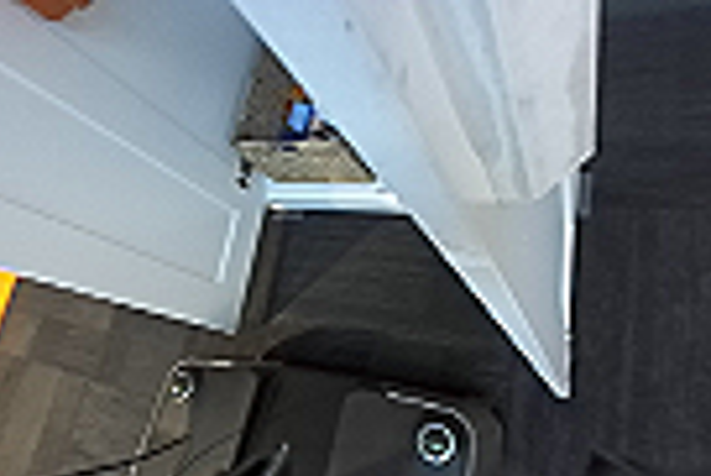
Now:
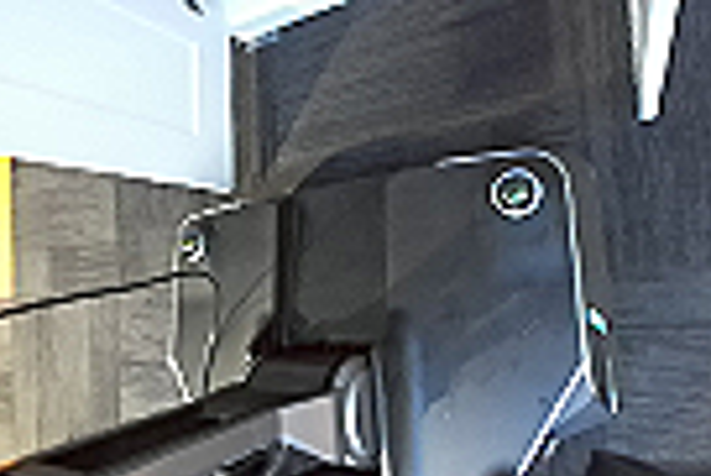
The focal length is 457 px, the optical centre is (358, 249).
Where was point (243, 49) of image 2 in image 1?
[271, 216]
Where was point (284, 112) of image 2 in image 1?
[290, 277]
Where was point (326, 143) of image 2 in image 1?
[314, 316]
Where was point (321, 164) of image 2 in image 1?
[305, 331]
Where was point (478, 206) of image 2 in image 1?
[406, 442]
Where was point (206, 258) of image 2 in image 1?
[189, 401]
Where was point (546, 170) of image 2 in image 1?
[461, 431]
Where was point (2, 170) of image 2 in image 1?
hidden
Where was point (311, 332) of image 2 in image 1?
out of view
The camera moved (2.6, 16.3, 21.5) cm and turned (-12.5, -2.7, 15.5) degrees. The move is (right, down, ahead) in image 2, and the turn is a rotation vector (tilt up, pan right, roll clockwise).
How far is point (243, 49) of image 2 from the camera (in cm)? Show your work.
In image 1: (271, 216)
Lens distortion: small
Without the rotation = (271, 216) rotated by (12.5, 2.7, -15.5) degrees = (271, 137)
Parallax in y = 137 - 49 = 88 px
Pixels from centre = 137 - 249 = -112 px
Depth = (focal length * move down - pixels from centre * move ahead) / parallax = (457 * 16.3 - (-112) * 21.5) / 88 = (7449.1 - (-2408)) / 88 = 9857.1 / 88 = 112.0 cm
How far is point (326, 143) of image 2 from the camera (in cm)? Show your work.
In image 1: (314, 316)
Lens distortion: small
Without the rotation = (314, 316) rotated by (12.5, 2.7, -15.5) degrees = (342, 223)
Parallax in y = 223 - 143 = 80 px
Pixels from centre = 223 - 249 = -26 px
Depth = (focal length * move down - pixels from centre * move ahead) / parallax = (457 * 16.3 - (-26) * 21.5) / 80 = (7449.1 - (-559)) / 80 = 8008.1 / 80 = 100.1 cm
